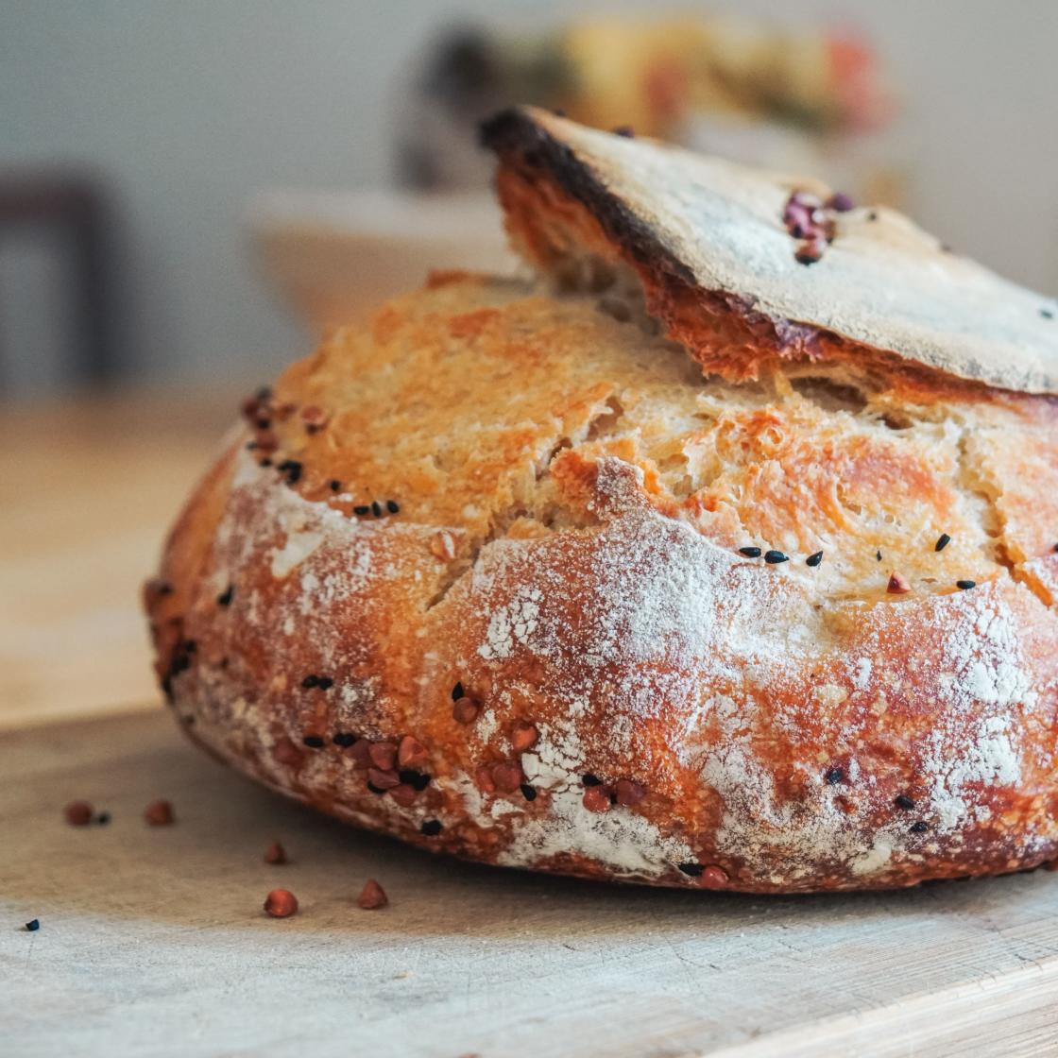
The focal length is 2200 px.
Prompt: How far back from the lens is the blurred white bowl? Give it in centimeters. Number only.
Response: 87.1

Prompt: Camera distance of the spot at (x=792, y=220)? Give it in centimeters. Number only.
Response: 48.6

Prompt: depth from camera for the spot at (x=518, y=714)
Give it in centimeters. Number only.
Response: 44.9

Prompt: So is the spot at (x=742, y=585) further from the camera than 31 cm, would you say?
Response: yes

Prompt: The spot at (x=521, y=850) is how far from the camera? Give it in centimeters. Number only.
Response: 45.6

